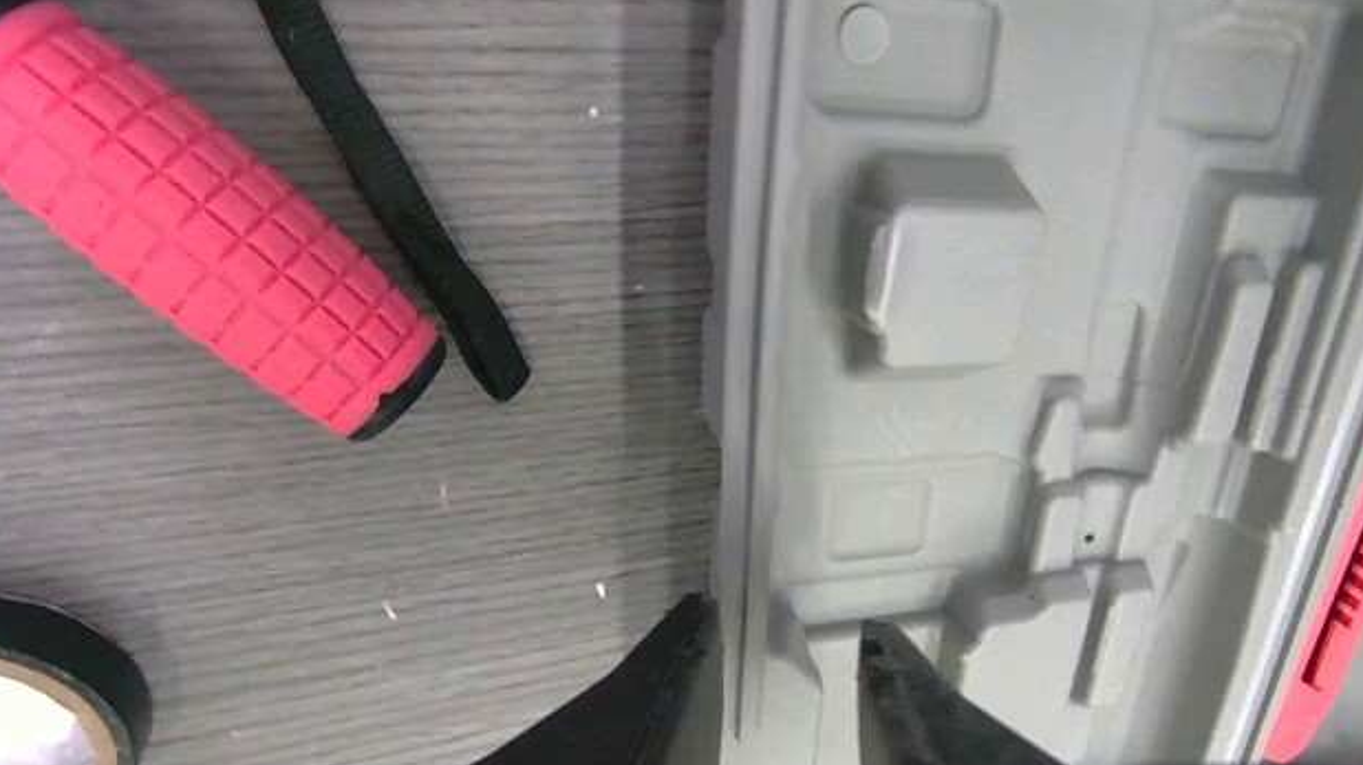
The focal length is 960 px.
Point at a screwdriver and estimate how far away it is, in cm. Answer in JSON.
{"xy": [60, 115], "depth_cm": 9.9}
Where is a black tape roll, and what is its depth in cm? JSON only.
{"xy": [3, 638], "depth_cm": 12.9}
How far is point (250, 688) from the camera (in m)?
0.155
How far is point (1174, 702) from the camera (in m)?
0.216
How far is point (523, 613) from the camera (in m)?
0.165
